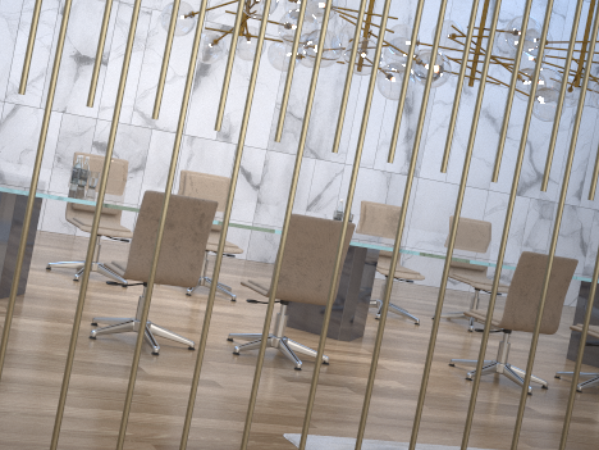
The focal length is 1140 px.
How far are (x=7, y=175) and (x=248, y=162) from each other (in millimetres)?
5016

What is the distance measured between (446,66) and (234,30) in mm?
4855

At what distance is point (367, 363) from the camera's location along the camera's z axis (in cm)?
825

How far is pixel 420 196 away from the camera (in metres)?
13.6

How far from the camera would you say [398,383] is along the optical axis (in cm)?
776

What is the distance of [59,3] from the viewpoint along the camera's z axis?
11354 mm

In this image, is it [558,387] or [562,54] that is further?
[562,54]

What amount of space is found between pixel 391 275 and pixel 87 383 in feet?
7.42

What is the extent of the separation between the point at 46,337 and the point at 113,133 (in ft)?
10.9

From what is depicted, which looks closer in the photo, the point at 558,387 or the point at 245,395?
the point at 245,395

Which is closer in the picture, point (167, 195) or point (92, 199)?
point (167, 195)

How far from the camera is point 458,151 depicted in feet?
45.1

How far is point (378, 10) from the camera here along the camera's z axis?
13.0 m

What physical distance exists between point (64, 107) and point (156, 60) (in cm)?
112

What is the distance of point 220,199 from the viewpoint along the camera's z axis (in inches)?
376

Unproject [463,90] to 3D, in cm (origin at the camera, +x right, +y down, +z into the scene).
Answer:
(194, -160, 1366)

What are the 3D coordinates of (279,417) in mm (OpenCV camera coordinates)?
(-113, 1020, 6209)

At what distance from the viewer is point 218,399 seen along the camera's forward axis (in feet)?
20.7

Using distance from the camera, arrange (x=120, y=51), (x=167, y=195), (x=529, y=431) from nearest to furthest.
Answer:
(x=167, y=195) → (x=529, y=431) → (x=120, y=51)

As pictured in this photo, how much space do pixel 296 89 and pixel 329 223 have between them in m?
5.42

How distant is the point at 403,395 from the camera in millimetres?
7439

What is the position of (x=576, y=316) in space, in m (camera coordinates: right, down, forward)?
(2.41, 0.78, 10.38)

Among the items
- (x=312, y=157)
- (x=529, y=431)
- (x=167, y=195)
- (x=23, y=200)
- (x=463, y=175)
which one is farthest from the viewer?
(x=312, y=157)
